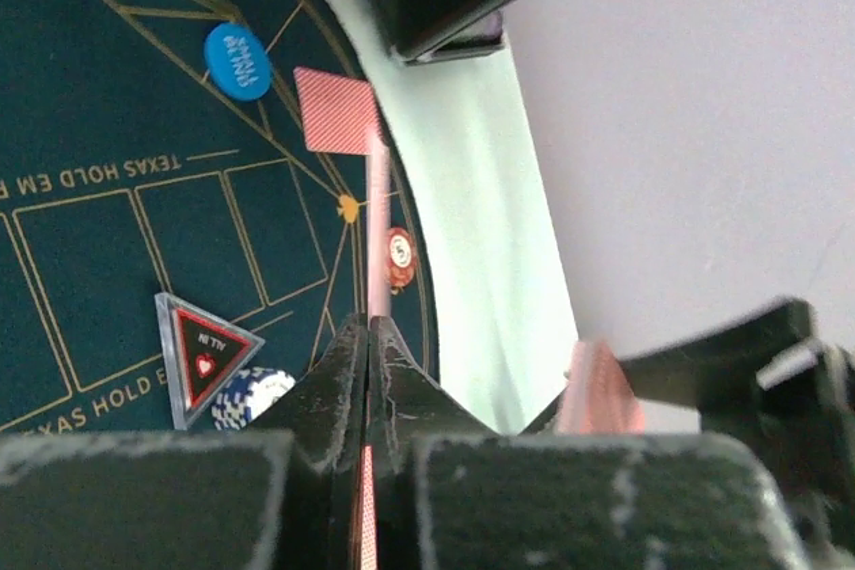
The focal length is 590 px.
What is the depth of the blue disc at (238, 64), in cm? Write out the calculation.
Actual size ≈ 5.2 cm
Endpoints: (221, 23), (253, 99)
Apparent size = sqrt((253 - 221)^2 + (99 - 23)^2) = 82 px
Distance from the camera = focal length * actual size / apparent size = 590 * 5.2 / 82 = 37.4 cm
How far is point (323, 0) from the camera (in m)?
0.471
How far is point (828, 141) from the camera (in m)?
0.650
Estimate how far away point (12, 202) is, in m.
0.262
